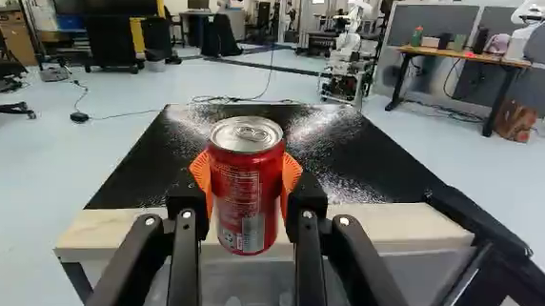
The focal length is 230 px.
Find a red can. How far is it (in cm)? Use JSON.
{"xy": [247, 144], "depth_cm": 17.0}
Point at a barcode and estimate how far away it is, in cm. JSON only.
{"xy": [253, 228], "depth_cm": 18.7}
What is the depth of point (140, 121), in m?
2.273
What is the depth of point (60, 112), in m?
2.447
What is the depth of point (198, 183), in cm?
15.7
